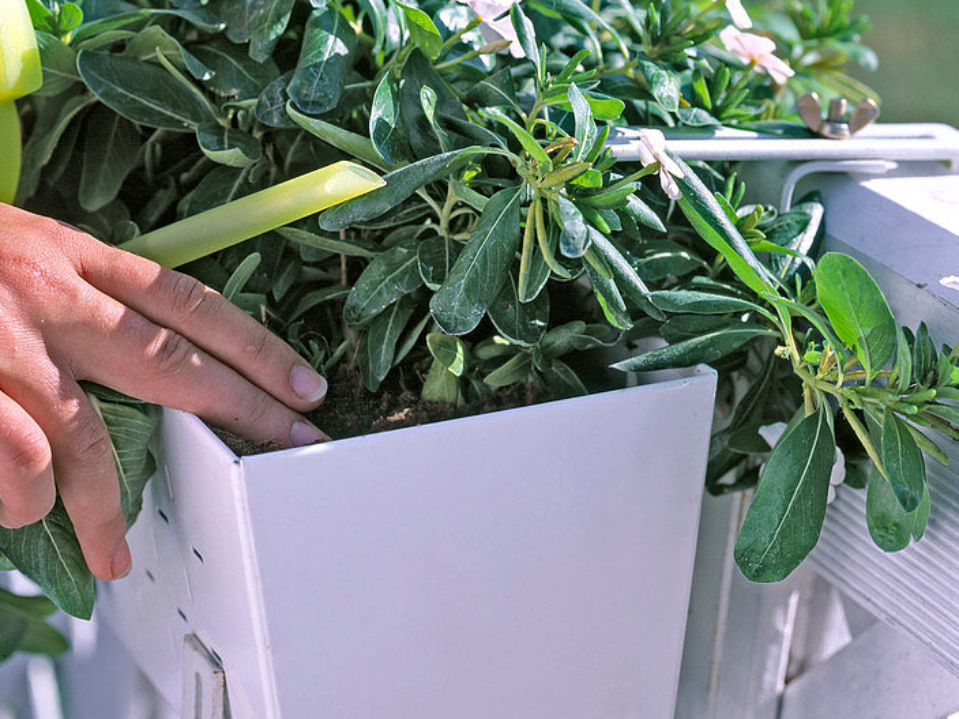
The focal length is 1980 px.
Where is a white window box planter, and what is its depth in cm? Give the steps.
Location: (425, 609)
Edges: (134, 654), (691, 564)
Apparent size = sqrt((691 - 134)^2 + (654 - 564)^2) = 564 px
True size ≈ 17.8 cm
Distance from the camera = focal length * true size / apparent size = 1980 * 17.8 / 564 = 62.5 cm
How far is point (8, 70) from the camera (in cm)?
63.3
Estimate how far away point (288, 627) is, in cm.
59.9
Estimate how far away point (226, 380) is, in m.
0.611
